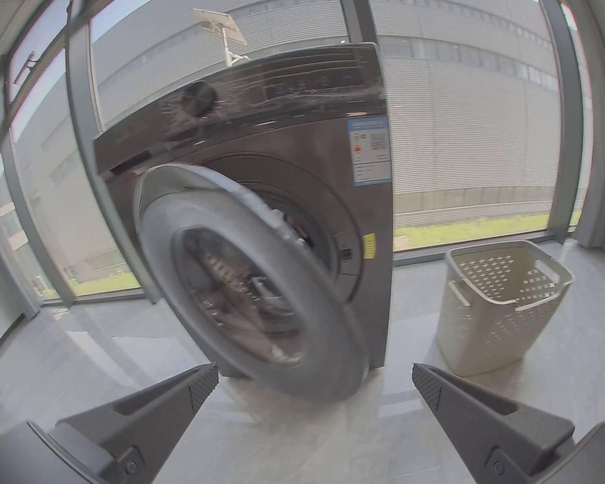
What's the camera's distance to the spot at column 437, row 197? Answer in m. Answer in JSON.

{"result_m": 0.960}

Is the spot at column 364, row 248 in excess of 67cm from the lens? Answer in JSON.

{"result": false}

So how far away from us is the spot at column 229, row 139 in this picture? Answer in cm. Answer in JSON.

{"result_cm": 31.2}

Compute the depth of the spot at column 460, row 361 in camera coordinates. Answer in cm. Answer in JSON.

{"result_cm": 45.9}

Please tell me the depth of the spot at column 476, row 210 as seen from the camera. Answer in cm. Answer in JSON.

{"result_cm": 97.2}

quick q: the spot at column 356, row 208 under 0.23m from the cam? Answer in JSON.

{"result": false}

